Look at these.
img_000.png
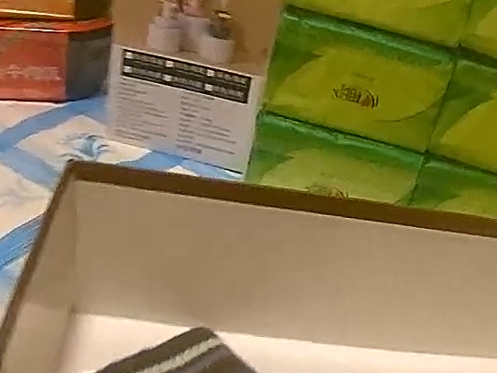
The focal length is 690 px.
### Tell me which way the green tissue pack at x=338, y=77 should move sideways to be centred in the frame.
Left

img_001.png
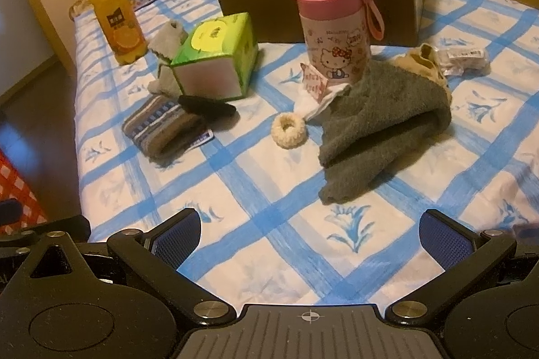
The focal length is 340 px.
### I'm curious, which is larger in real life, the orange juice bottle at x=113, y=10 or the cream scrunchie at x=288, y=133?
The orange juice bottle

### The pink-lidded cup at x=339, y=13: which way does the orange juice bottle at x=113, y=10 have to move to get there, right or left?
Right

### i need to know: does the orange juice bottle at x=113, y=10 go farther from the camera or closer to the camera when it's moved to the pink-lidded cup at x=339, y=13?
Closer

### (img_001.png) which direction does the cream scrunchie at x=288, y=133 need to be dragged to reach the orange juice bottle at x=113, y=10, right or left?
Left

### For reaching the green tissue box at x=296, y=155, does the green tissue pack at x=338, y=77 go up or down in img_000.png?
Down

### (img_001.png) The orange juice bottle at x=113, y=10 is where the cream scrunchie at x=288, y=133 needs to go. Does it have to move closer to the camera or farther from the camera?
Farther

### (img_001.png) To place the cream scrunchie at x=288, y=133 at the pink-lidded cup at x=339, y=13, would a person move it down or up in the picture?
Up

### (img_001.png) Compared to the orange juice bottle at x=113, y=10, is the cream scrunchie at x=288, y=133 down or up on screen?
Down

